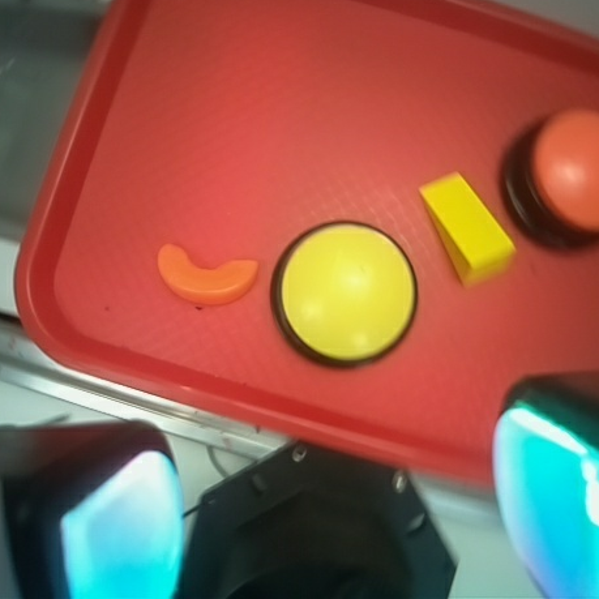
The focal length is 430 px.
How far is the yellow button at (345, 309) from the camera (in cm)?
23.4
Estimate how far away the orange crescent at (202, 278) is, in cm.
25.2
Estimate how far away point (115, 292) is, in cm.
25.7
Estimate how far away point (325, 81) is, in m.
0.276
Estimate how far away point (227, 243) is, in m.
0.263
